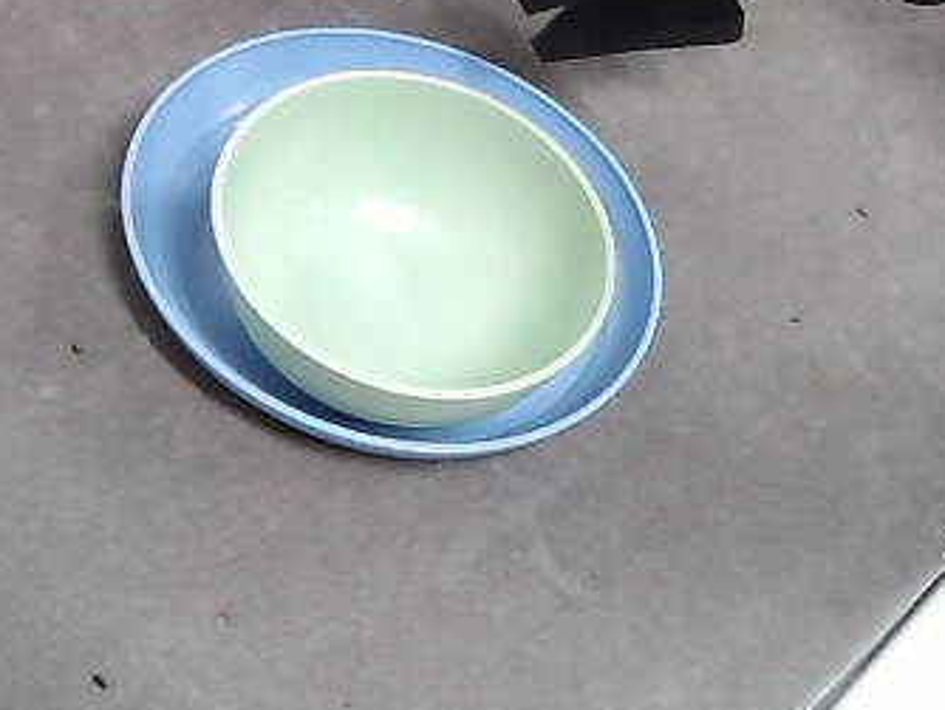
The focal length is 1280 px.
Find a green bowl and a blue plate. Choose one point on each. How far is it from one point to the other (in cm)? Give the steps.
Green bowl: pixel (417, 250), depth: about 49.0 cm
Blue plate: pixel (190, 117), depth: about 47.7 cm
Gap across the image: about 9.6 cm
Depth gap = 49.0 - 47.7 = 1.3 cm
Distance = sqrt(gap across the image^2 + depth gap^2) = sqrt(9.6^2 + 1.3^2) = 9.7 cm
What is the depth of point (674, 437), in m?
0.481
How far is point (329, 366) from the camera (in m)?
0.404
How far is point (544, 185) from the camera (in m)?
0.485
